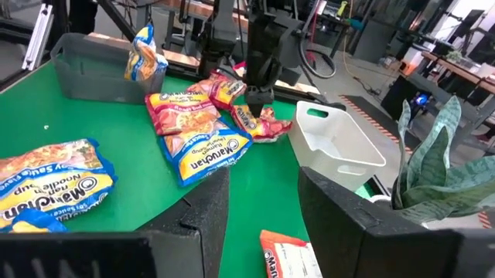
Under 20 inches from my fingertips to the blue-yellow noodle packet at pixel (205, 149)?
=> Yes.
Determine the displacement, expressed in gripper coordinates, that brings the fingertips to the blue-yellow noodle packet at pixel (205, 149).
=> Left: 3.1 inches, down: 4.2 inches, forward: 11.5 inches.
